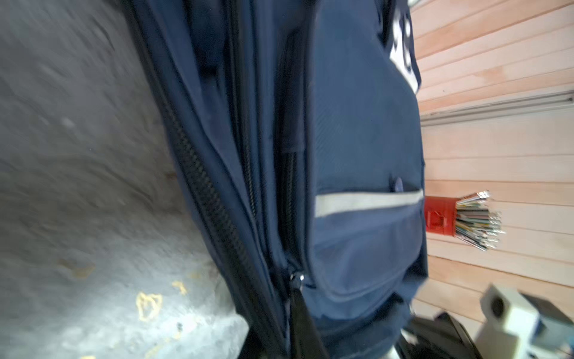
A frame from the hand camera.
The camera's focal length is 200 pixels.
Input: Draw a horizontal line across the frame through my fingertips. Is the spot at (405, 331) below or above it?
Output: below
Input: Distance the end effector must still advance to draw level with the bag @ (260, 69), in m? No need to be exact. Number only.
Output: 0.02
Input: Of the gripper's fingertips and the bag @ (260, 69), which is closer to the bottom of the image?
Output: the gripper's fingertips
